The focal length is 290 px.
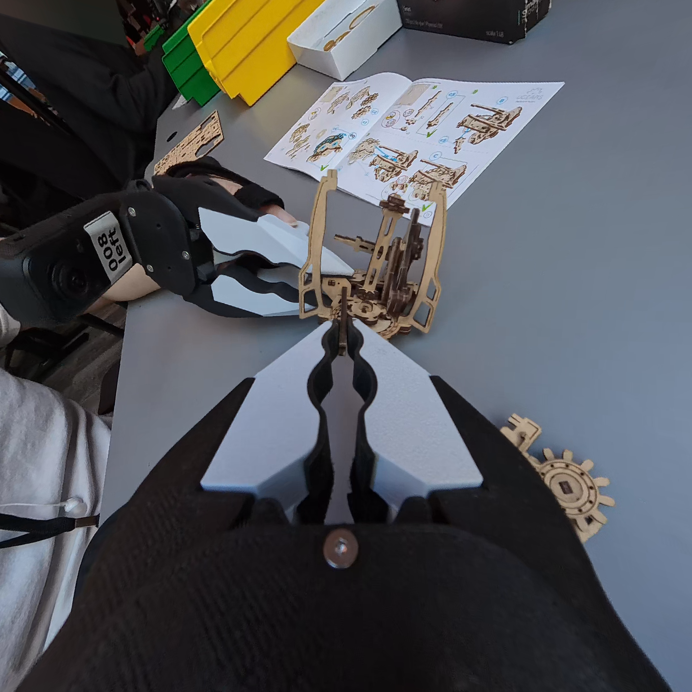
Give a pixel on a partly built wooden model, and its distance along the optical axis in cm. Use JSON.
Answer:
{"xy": [378, 284], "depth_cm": 16.9}

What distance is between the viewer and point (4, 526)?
0.767ft

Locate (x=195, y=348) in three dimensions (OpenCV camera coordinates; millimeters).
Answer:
(-149, 2, 287)

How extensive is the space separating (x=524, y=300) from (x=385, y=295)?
0.08 meters

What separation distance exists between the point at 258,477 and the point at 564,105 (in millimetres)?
295

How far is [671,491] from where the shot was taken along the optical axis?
0.11 meters

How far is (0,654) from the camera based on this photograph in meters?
0.22

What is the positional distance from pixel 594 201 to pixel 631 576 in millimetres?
180

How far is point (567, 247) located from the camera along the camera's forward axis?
0.532ft

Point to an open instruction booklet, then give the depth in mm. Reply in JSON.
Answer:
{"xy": [412, 131], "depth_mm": 267}

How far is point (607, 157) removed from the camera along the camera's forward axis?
17.3 cm

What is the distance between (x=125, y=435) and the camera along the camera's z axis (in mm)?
279

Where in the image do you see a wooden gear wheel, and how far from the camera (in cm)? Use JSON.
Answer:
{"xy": [565, 487], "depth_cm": 11.5}

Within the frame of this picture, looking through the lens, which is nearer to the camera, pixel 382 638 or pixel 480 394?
pixel 382 638

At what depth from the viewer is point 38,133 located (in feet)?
3.43

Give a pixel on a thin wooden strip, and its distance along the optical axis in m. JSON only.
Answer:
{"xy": [342, 299], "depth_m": 0.161}

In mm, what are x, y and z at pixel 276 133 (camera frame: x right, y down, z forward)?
(-98, -301, 411)

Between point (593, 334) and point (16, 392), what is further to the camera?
point (16, 392)

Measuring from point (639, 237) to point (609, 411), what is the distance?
3.66 inches

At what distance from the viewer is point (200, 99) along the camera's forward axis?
0.69 meters

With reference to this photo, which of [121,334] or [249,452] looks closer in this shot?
[249,452]

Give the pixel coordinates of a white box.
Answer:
(344, 34)

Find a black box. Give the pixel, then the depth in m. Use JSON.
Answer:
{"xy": [487, 18], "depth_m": 0.258}
